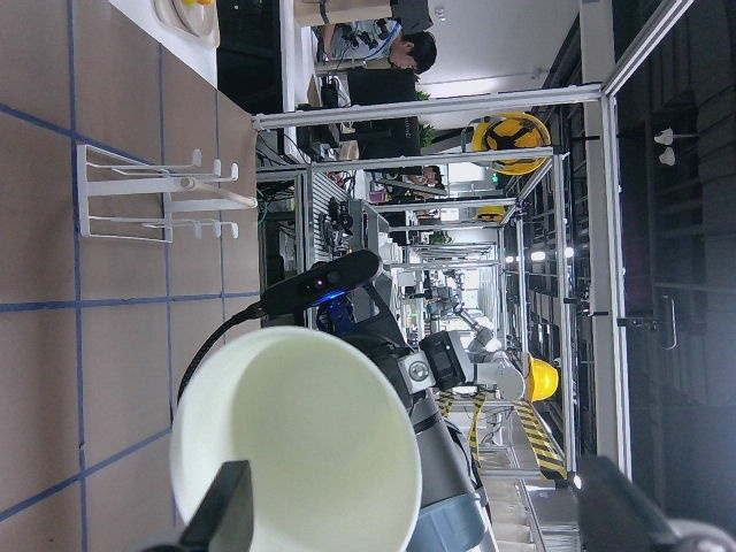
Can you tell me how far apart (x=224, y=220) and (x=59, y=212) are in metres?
0.530

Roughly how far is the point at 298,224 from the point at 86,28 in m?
1.283

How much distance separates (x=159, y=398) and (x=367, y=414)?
0.838 m

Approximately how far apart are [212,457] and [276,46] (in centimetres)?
218.8

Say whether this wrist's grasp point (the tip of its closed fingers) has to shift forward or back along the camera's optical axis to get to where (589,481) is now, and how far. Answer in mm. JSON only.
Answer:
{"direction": "back", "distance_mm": 22}

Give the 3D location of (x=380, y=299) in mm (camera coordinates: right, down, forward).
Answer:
(6, 14, 355)

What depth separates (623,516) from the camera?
0.119 meters

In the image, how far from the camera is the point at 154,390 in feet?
3.049

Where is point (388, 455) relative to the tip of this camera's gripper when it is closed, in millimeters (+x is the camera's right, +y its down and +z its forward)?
(-6, 11, 44)

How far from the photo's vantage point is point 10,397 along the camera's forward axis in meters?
0.629

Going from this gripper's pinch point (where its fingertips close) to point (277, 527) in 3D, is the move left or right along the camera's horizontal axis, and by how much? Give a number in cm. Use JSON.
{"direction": "left", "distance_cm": 4.7}

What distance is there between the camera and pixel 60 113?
0.725 m

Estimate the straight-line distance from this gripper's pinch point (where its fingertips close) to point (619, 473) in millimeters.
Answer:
57

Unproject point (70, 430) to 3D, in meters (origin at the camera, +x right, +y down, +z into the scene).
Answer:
(-0.410, 0.208, 0.726)

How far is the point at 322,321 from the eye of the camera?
1.200ft

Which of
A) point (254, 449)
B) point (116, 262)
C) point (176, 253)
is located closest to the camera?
point (254, 449)

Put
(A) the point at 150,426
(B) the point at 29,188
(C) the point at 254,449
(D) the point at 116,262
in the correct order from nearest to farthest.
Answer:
(C) the point at 254,449, (B) the point at 29,188, (D) the point at 116,262, (A) the point at 150,426

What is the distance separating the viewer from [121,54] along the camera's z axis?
2.840 feet

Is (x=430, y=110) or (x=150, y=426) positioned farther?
(x=430, y=110)

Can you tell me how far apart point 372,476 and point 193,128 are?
3.432 ft

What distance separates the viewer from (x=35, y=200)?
676 mm

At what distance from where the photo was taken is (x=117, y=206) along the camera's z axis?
845mm

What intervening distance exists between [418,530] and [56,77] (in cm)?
72.5

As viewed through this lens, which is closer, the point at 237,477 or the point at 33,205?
the point at 237,477

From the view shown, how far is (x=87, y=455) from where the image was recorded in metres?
0.758

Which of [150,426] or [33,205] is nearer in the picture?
[33,205]

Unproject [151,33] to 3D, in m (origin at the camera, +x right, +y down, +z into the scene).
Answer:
(-0.435, -0.483, 1.053)
